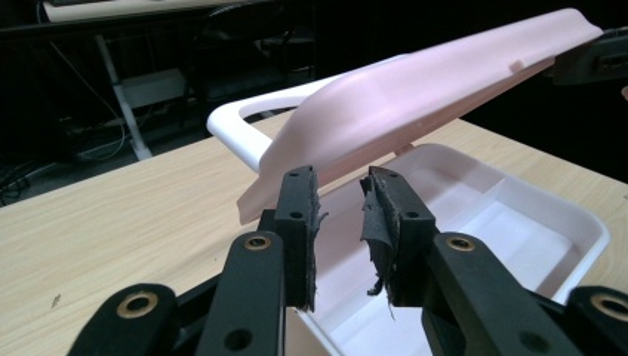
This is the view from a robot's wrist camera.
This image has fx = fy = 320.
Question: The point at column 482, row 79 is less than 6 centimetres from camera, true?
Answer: no

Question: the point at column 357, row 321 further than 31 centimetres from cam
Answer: no

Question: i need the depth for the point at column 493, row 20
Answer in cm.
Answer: 104 centimetres

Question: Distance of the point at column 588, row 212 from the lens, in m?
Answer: 0.24 metres

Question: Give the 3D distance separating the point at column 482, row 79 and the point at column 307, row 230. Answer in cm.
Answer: 12 centimetres

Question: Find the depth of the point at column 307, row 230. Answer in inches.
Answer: 3 inches

